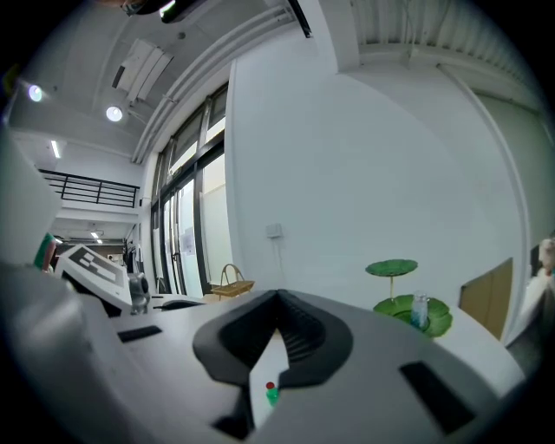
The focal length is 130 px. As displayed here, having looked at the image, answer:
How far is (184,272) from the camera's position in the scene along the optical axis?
6.095 feet

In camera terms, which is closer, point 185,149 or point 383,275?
point 383,275

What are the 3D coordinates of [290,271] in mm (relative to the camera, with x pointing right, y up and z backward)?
(68, -286, -757)

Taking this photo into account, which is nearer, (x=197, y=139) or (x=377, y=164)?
(x=377, y=164)

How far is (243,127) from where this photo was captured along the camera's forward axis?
1005 millimetres

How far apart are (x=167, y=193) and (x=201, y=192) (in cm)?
135.7

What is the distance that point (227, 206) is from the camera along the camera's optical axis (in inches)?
38.54

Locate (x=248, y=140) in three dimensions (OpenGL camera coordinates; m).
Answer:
(-0.249, 0.686, -0.961)

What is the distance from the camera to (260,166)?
0.89m

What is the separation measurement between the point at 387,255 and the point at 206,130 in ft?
9.57

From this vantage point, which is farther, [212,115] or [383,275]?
[212,115]

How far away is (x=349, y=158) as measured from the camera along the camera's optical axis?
636mm

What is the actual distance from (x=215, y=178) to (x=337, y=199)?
1.61 meters

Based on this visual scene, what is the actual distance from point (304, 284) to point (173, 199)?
2677 millimetres

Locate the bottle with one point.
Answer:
(421, 310)

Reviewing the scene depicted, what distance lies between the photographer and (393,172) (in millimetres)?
534

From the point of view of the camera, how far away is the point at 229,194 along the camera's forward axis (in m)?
0.98

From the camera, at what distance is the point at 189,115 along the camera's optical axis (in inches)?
94.83
